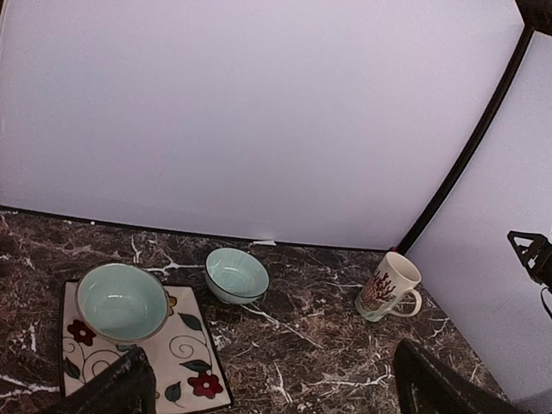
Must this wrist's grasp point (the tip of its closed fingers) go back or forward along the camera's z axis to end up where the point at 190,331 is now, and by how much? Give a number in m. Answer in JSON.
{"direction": "forward", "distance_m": 0.296}

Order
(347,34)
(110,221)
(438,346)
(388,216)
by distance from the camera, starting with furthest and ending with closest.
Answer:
1. (388,216)
2. (438,346)
3. (110,221)
4. (347,34)

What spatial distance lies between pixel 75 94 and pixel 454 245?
1.067m

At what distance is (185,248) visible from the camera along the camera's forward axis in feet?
1.802

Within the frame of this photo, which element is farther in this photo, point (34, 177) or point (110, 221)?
point (110, 221)

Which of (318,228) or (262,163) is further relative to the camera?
(318,228)

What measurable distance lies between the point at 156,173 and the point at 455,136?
838 millimetres

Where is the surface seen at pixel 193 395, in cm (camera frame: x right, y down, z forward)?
(-9.3, 23.2, 30.9)

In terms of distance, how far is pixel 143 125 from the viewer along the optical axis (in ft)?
1.503

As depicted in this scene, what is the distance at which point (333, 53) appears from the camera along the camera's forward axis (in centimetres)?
49.6

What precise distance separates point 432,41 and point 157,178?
0.678 meters

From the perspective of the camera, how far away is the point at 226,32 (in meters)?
0.415

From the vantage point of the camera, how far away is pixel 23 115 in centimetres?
35.6

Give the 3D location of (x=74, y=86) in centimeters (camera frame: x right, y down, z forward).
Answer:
(-30.7, -19.2, 37.2)

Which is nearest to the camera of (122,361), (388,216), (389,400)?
(122,361)

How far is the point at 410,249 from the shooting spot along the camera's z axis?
38.95 inches

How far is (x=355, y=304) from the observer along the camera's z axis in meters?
0.617

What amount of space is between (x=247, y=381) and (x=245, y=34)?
1.746ft

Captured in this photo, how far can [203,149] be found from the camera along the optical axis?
20.80 inches

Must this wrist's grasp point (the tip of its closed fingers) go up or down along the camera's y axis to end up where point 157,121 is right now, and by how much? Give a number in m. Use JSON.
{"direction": "up", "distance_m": 0.201}

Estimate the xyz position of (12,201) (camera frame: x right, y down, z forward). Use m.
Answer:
(-0.494, -0.013, 0.422)

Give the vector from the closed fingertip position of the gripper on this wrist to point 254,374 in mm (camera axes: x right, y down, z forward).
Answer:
(-24, 188, 292)

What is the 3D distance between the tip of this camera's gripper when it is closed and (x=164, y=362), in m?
0.314

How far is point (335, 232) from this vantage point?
0.809m

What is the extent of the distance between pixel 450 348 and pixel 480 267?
0.942 feet

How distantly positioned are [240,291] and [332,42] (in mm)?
477

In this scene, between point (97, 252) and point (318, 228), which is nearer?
point (97, 252)
